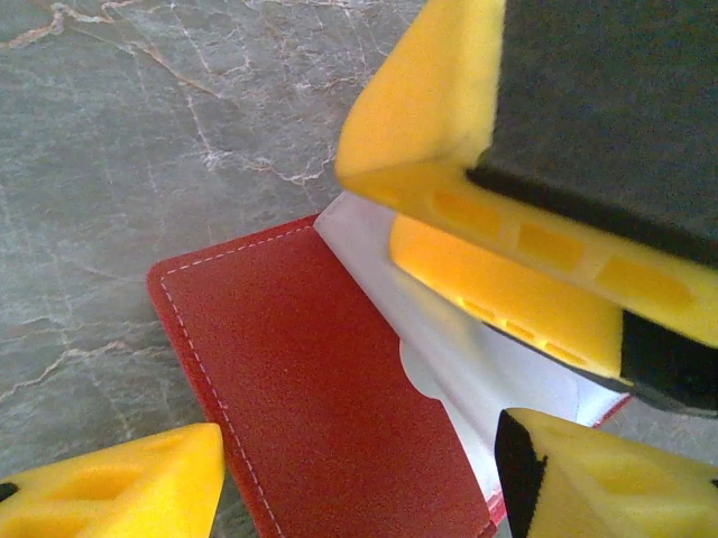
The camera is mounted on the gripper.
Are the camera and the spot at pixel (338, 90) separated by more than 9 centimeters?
Yep
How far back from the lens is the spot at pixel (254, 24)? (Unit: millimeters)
139 millimeters
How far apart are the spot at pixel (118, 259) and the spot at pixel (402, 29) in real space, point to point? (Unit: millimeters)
127 millimeters
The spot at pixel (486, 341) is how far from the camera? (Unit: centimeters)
12.7 centimeters
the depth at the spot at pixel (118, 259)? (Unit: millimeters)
111 millimeters
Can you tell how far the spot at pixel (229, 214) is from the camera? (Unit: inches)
4.9 inches
